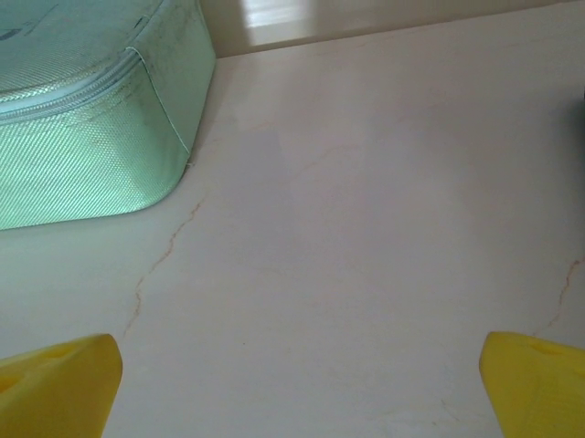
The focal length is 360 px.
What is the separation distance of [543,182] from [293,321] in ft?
0.54

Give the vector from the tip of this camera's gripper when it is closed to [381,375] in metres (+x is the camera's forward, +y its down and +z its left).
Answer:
(0.056, 0.031, -0.035)

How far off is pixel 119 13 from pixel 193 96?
0.07 meters

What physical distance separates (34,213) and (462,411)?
0.27m

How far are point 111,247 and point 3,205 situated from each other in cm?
7.6

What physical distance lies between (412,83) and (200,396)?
27.7cm

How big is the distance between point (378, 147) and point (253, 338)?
15.4cm

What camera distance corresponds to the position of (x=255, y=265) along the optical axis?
0.647 ft

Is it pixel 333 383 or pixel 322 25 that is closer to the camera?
pixel 333 383

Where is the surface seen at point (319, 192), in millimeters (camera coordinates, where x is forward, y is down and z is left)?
(228, -16, -17)

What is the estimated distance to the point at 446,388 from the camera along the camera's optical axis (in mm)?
142

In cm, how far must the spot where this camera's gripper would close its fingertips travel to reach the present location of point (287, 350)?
7.4

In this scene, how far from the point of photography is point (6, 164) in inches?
8.02

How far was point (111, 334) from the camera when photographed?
183 millimetres

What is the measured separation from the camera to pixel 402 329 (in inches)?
6.33

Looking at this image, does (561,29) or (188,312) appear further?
(561,29)

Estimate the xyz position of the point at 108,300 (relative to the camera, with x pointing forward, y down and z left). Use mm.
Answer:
(197, 45, 102)

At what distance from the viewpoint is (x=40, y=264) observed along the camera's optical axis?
22.4 centimetres

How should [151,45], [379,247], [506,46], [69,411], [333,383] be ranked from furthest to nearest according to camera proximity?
[506,46]
[151,45]
[379,247]
[333,383]
[69,411]

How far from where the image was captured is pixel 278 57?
0.38 m

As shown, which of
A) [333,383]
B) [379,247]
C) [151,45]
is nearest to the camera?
[333,383]

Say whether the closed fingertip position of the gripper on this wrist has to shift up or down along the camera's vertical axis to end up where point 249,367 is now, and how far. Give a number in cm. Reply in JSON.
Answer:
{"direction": "down", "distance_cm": 3.2}

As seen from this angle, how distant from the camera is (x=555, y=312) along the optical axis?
0.15 metres

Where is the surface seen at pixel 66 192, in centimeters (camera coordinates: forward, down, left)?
(22.2, -1.6, 14.1)

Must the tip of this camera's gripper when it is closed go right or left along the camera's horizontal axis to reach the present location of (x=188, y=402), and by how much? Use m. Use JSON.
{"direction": "left", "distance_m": 0.046}

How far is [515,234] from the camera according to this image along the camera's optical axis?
0.607ft

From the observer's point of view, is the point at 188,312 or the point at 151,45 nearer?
the point at 188,312
